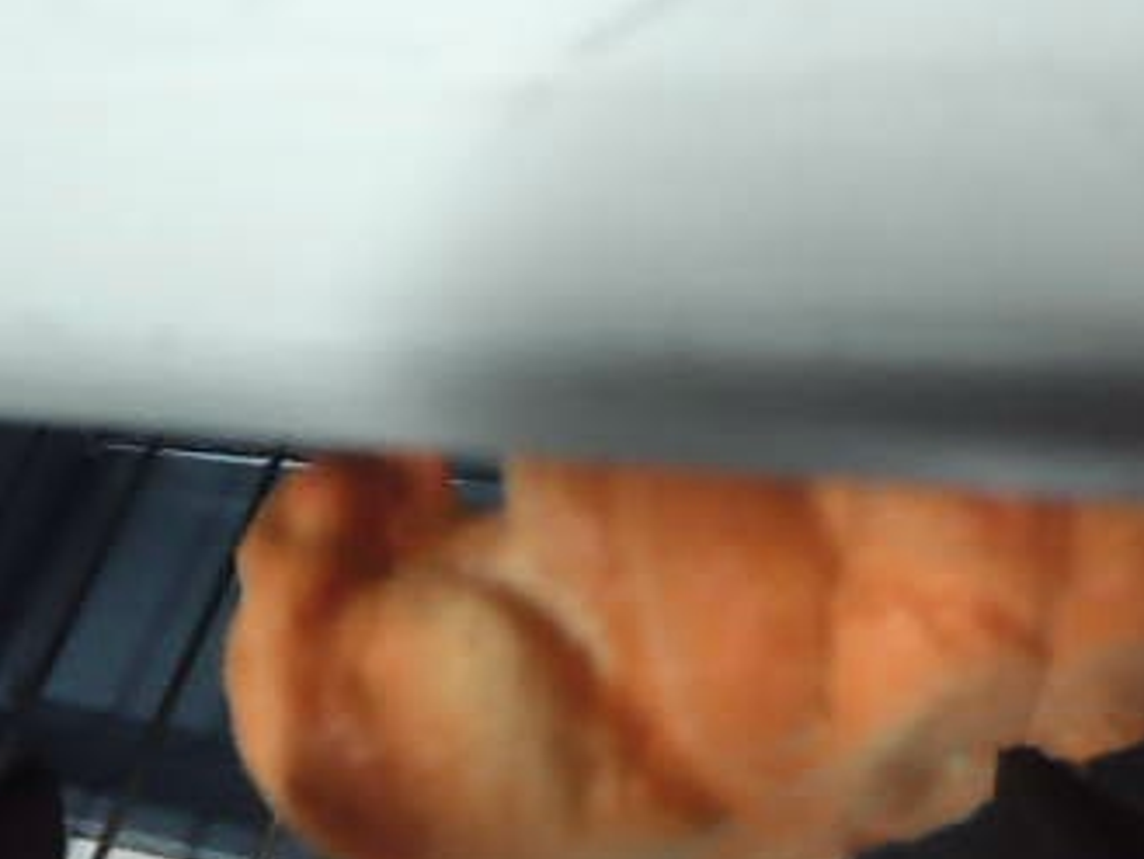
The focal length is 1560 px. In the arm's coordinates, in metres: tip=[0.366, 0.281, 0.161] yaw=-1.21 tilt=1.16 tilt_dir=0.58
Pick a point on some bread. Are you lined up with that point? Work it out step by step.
Bread: at (742, 676)
Where the gripper would land if it went straight down: (538, 806)
Gap right in the picture: about 0.014 m
Gap up in the picture: about 0.015 m
Picture right, in the arm's axes = (cos(yaw), sin(yaw)) = (cos(-1.21), sin(-1.21)) = (0.353, -0.936)
Picture up, in the arm's axes = (-sin(yaw), cos(yaw)) = (0.936, 0.353)
Move = gap right * picture right + gap up * picture up = 0.014 * (0.353, -0.936) + 0.015 * (0.936, 0.353) = (0.019, -0.008) m
New position = tip + move = (0.366, 0.281) + (0.019, -0.008) = (0.385, 0.273) m
Length of the move = sqrt(0.019^2 + (-0.008)^2) = 0.021 m
Lined up (within 0.02 m)? 0.021 >= 0.02, so no
